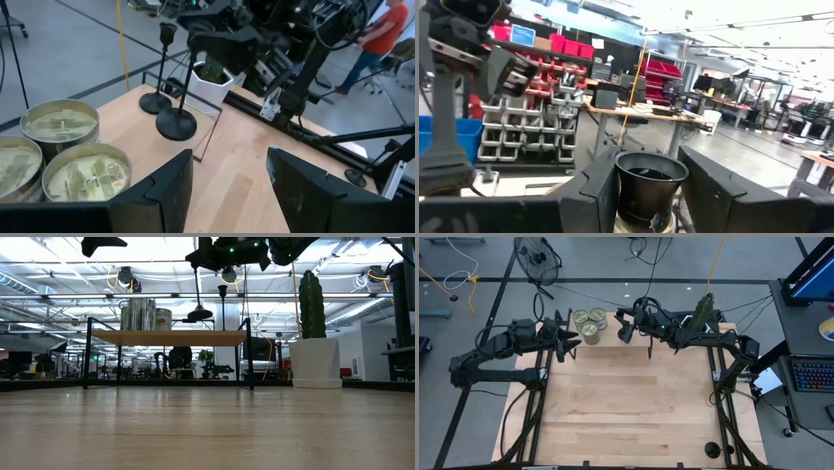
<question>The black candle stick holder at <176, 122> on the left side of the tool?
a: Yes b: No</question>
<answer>a: Yes</answer>
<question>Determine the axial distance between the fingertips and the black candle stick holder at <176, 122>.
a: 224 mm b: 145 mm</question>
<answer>a: 224 mm</answer>
